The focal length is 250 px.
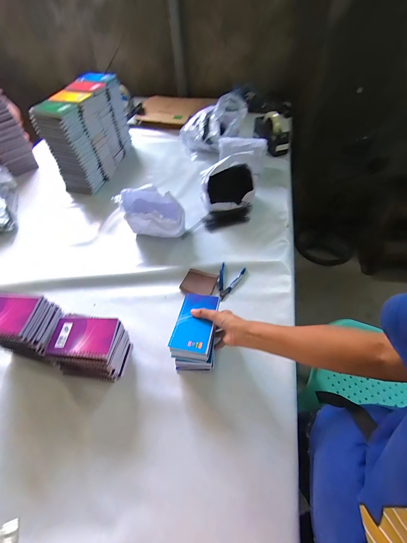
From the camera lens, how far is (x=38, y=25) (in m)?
1.533

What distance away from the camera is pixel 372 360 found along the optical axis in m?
0.352

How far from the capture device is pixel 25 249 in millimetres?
842

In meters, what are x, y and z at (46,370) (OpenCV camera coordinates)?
(-0.373, 0.236, 0.591)

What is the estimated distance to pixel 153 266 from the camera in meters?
0.768

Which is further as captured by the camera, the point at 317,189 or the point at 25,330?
the point at 317,189

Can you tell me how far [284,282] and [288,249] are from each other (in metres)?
0.138

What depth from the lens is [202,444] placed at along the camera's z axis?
481mm

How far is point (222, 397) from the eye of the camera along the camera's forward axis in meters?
0.529

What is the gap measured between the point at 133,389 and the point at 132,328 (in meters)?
0.148

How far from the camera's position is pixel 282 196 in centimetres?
95.9

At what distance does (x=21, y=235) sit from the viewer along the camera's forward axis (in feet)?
2.831

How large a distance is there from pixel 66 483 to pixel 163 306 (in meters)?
0.398

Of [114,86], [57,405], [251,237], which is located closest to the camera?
[57,405]

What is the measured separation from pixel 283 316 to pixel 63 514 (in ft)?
1.920

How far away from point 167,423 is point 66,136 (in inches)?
37.26

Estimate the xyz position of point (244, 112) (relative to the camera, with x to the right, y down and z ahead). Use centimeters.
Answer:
(17.5, -68.4, 107.0)

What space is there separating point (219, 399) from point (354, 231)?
5.593 ft

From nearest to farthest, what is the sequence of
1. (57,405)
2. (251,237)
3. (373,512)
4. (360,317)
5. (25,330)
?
(373,512) → (25,330) → (57,405) → (251,237) → (360,317)

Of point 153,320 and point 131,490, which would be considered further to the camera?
point 153,320

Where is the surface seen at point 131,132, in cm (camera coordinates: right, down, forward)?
(-40.3, -77.7, 139.2)

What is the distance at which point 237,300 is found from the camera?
2.256 ft

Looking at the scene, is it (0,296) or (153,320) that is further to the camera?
(153,320)
